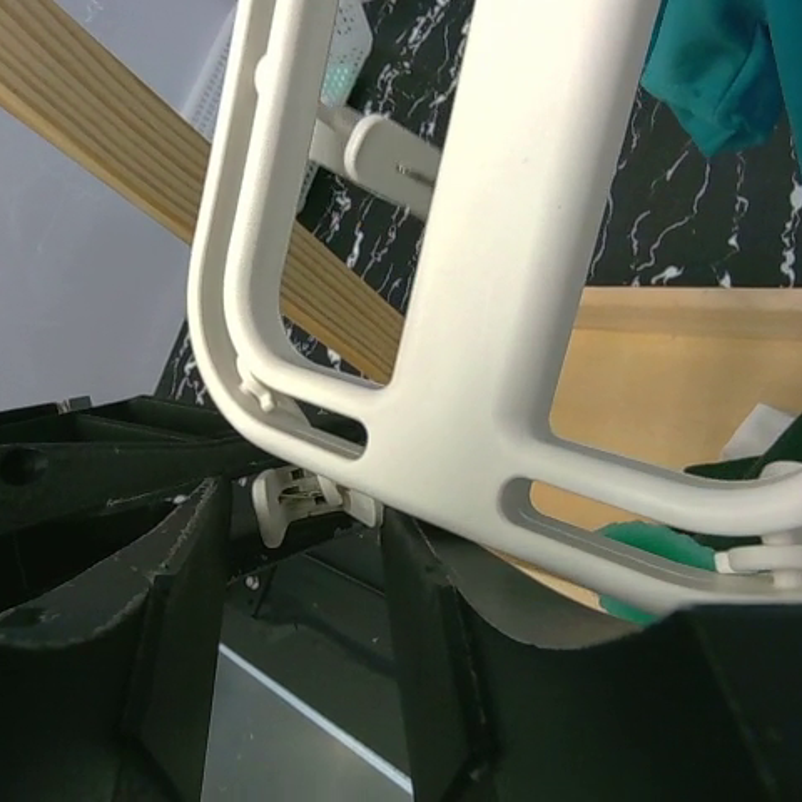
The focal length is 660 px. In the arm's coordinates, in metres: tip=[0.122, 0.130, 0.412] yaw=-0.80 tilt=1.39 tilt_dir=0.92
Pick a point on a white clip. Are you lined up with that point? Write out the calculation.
White clip: at (291, 493)
Going straight down, the gripper lands at: (709, 646)
Error right in the image ≈ -0.011 m
Error up in the image ≈ 0.005 m
Image right, in the arm's axes = (cos(yaw), sin(yaw)) = (cos(-0.80), sin(-0.80)) = (0.697, -0.717)
Image up, in the arm's axes = (-sin(yaw), cos(yaw)) = (0.717, 0.697)
Move = error right × image right + error up × image up = -0.011 × (0.697, -0.717) + 0.005 × (0.717, 0.697) = (-0.004, 0.011) m
New position = tip + move = (0.122, 0.130) + (-0.004, 0.011) = (0.118, 0.141) m
Length of the move = √((-0.004)² + 0.011²) = 0.012 m
Lined up (within 0.02 m)? 0.012 < 0.02, so yes
